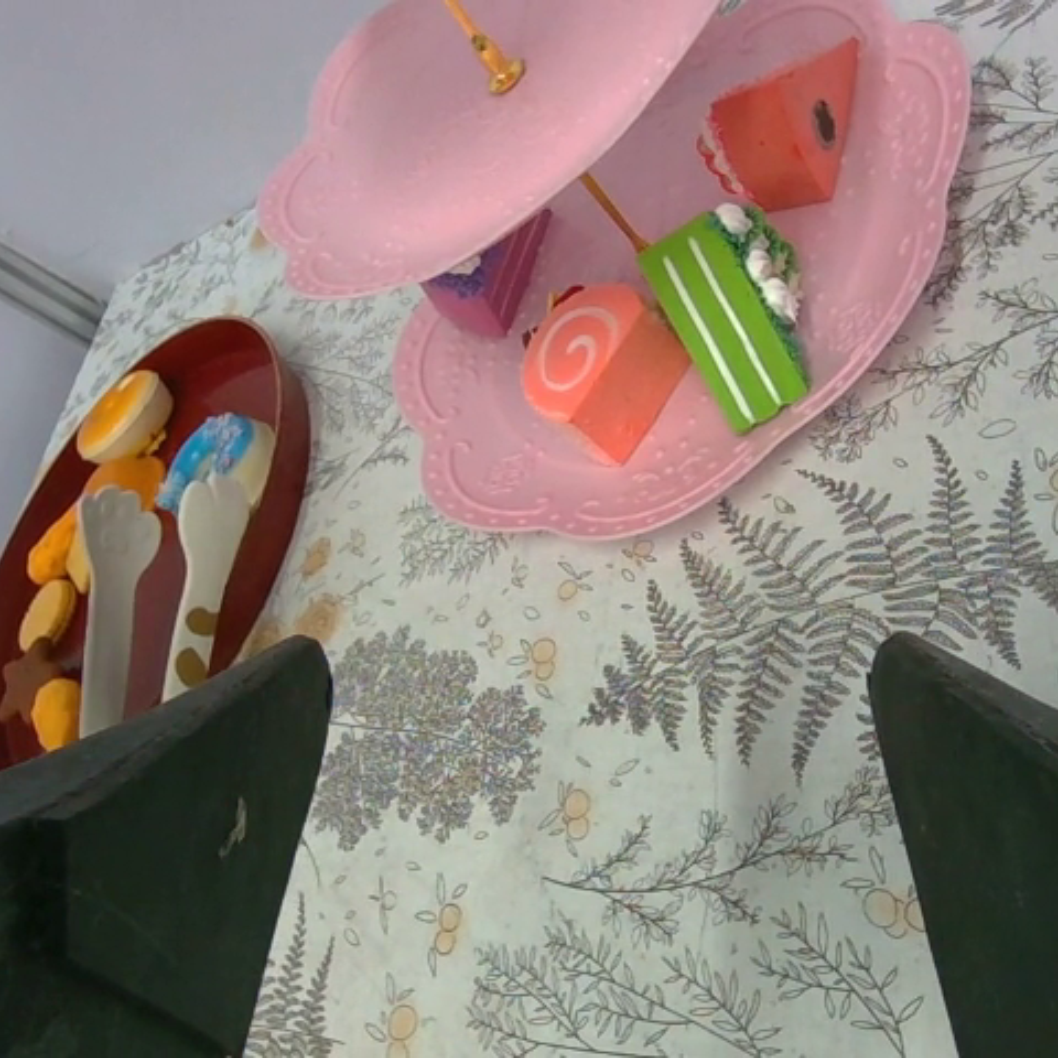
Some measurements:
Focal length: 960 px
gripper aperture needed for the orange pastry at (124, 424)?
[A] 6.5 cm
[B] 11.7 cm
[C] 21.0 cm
[A] 6.5 cm
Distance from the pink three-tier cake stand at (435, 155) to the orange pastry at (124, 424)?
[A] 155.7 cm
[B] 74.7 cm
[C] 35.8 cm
[C] 35.8 cm
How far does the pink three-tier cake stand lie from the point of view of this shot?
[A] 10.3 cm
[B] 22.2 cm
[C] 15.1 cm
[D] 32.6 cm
[D] 32.6 cm
